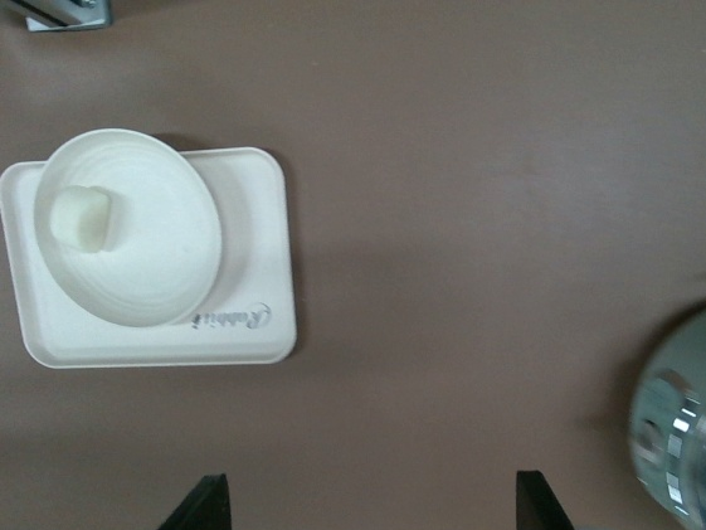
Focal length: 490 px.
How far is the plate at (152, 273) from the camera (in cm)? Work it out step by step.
Physical span ≈ 20.2 cm
Edges: (128, 131), (128, 325)
Span in the image = 325 - 131 = 194 px
Depth = focal length * physical span / span in the image = 490 * 20.2 / 194 = 51.0 cm
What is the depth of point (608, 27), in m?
0.44
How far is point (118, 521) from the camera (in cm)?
57.4
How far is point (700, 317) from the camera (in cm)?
44.7
